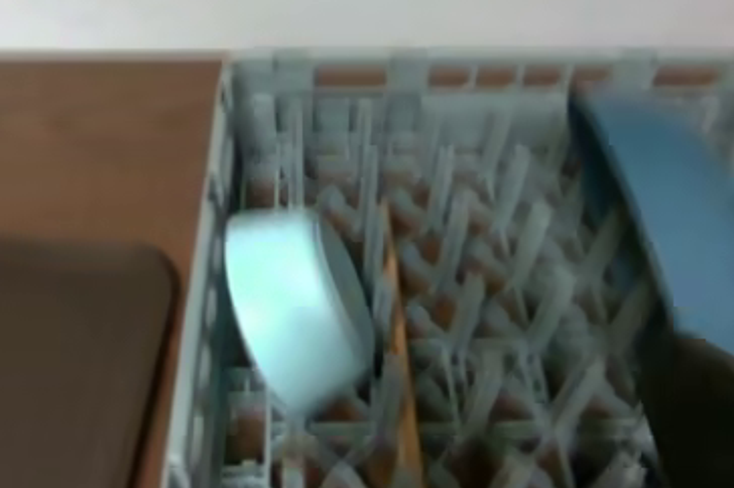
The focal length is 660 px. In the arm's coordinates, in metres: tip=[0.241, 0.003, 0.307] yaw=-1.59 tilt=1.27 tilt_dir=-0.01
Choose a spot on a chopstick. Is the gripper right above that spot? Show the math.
Chopstick: pixel (408, 418)
Where the gripper would land: below the picture
Gap right in the picture: about 0.011 m
Gap up in the picture: about -0.014 m, ignoring height (the point only appears above the landing spot because of the viewpoint)
Picture right, in the arm's axes = (cos(yaw), sin(yaw)) = (cos(-1.59), sin(-1.59)) = (-0.019, -1.000)
Picture up, in the arm's axes = (-sin(yaw), cos(yaw)) = (1.000, -0.019)
Move = gap right * picture right + gap up * picture up = 0.011 * (-0.019, -1.000) + (-0.014) * (1.000, -0.019) = (-0.014, -0.011) m
Goal = tip + move = (0.241, 0.003) + (-0.014, -0.011) = (0.227, -0.008) m
Length of the move = sqrt((-0.014)^2 + (-0.011)^2) = 0.018 m
Lined up (within 0.02 m)? 0.018 < 0.02, so yes
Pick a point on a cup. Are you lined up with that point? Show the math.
Cup: pixel (301, 303)
Where the gripper would land: below the picture
Gap right in the picture: about -0.012 m
Gap up in the picture: about 0.150 m
Picture right, in the arm's axes = (cos(yaw), sin(yaw)) = (cos(-1.59), sin(-1.59)) = (-0.019, -1.000)
Picture up, in the arm's axes = (-sin(yaw), cos(yaw)) = (1.000, -0.019)
Move = gap right * picture right + gap up * picture up = -0.012 * (-0.019, -1.000) + 0.150 * (1.000, -0.019) = (0.150, 0.009) m
Goal = tip + move = (0.241, 0.003) + (0.150, 0.009) = (0.391, 0.012) m
Length of the move = sqrt(0.150^2 + 0.009^2) = 0.150 m
Lined up (within 0.02 m)? 0.150 >= 0.02, so no
